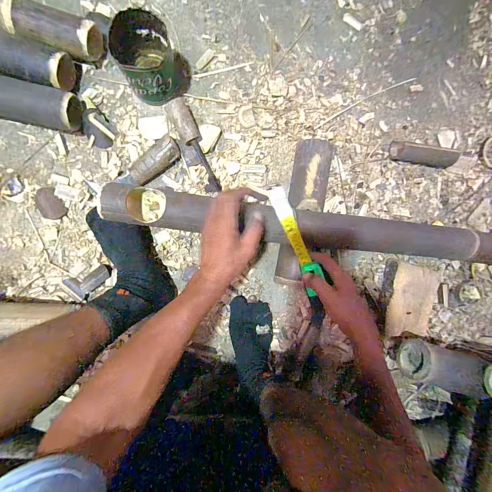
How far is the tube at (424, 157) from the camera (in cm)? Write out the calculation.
Endpoints: (388, 149), (457, 161)
Physical size ≈ 16.0 cm
Size in the image = √((457 − 388)² + (161 − 149)²) = 70 px
Focal length ≈ 270 px
Distance = focal length × physical size ÷ size in the image = 270 × 16.0 ÷ 70 = 61.7 cm
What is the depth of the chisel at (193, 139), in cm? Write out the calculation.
Endpoints: (170, 100), (221, 190)
Physical size ≈ 21.7 cm
Size in the image = √((221 − 170)² + (190 − 100)²) = 103 px
Distance = focal length × physical size ÷ size in the image = 270 × 21.7 ÷ 103 = 56.9 cm
